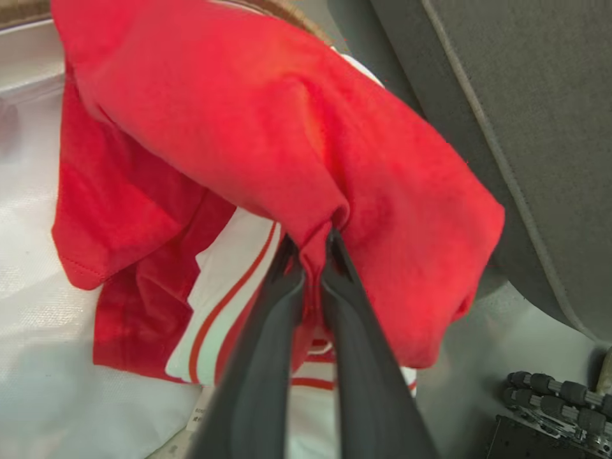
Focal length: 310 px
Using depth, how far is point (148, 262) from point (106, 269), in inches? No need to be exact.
1
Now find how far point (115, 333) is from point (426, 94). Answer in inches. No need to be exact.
14
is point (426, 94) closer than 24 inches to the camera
Yes.
